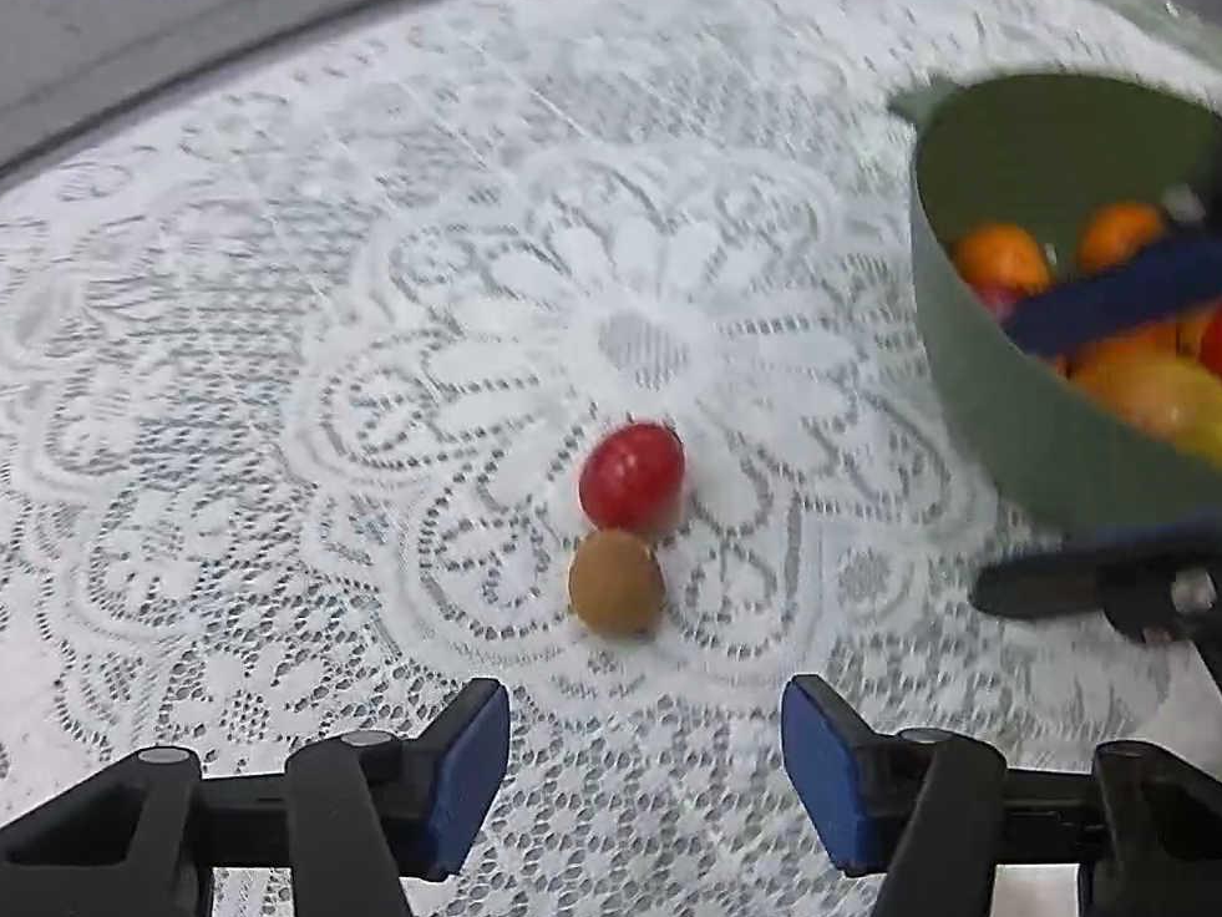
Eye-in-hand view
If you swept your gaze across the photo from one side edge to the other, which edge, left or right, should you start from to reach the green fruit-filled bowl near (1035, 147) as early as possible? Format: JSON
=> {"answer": "right"}
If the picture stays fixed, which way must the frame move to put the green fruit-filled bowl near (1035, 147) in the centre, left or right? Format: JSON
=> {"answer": "right"}
